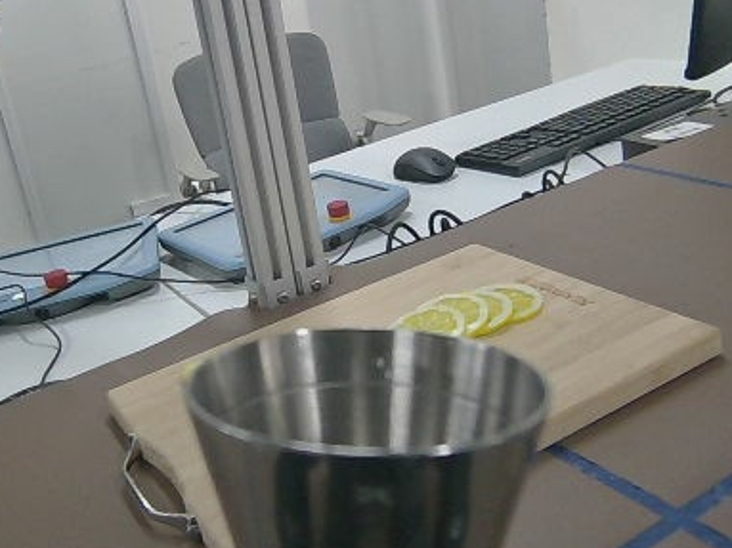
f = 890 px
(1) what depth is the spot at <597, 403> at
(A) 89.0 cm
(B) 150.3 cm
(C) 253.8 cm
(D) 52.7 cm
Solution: (D) 52.7 cm
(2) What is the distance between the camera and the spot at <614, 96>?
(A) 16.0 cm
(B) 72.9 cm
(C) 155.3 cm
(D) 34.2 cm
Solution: (C) 155.3 cm
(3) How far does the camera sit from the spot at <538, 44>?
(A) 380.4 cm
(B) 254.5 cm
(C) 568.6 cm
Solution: (B) 254.5 cm
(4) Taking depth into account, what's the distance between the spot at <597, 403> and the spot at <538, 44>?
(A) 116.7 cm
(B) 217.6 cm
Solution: (B) 217.6 cm
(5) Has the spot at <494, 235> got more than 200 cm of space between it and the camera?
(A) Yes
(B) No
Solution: (B) No
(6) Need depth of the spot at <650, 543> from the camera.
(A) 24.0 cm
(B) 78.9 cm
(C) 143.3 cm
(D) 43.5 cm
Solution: (D) 43.5 cm
